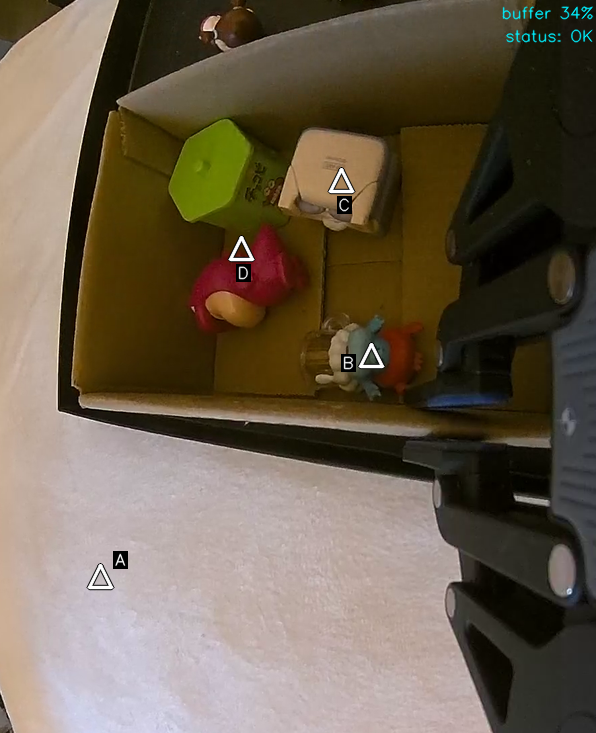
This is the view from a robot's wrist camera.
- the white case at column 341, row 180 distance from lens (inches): 8.0
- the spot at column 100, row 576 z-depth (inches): 13.6
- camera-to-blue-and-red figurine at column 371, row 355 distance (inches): 8.2
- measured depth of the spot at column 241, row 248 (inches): 10.5
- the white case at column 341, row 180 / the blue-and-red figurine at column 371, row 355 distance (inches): 3.0
